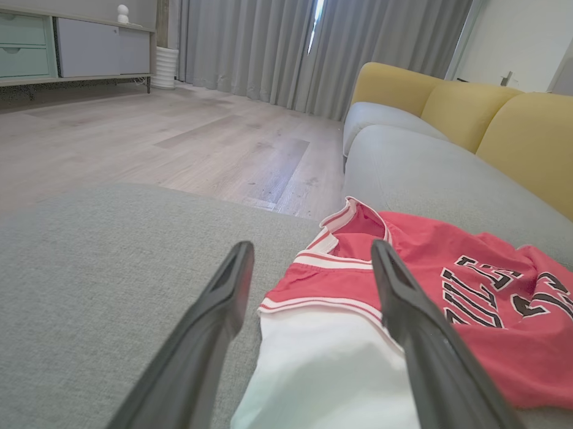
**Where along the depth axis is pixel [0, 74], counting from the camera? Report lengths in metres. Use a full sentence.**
The estimated depth of pixel [0, 74] from the camera is 1.511 m.

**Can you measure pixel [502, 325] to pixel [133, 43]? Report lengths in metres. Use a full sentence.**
Taking depth into account, pixel [502, 325] and pixel [133, 43] are 2.827 m apart.

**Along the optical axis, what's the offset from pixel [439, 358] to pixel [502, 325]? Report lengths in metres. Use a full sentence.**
Pixel [502, 325] sits deeper in the scene than pixel [439, 358], by 0.171 m.

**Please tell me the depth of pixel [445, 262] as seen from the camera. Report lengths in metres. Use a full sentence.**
The depth of pixel [445, 262] is 0.304 m.

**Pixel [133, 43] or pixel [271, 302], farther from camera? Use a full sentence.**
In terms of distance to the camera, between pixel [133, 43] and pixel [271, 302] the larger belongs to pixel [133, 43].

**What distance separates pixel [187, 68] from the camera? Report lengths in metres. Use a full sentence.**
The distance between the camera and pixel [187, 68] comes out to 3.576 m.

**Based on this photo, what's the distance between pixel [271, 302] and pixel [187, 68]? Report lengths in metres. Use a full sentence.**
As the crow flies, pixel [271, 302] to pixel [187, 68] is 3.948 m.

